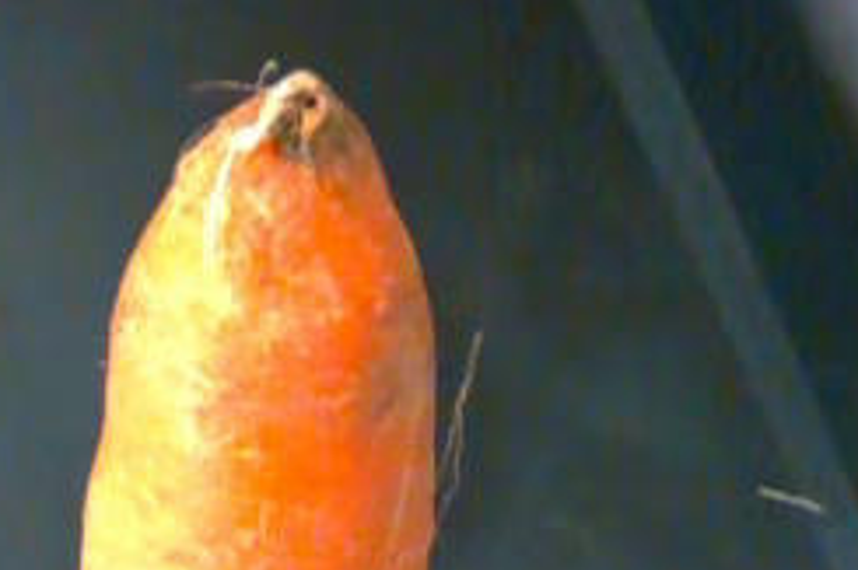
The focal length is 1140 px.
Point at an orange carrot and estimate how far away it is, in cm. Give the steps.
Pixel: (253, 543)
Opposite edges: (85, 538), (432, 538)
Span in the image = 432 − 85 = 347 px
Actual span ≈ 2.4 cm
Depth = focal length × actual span / span in the image = 1140 × 2.4 / 347 = 7.9 cm
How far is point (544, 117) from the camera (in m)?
0.20
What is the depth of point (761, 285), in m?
0.20
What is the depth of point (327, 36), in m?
0.20
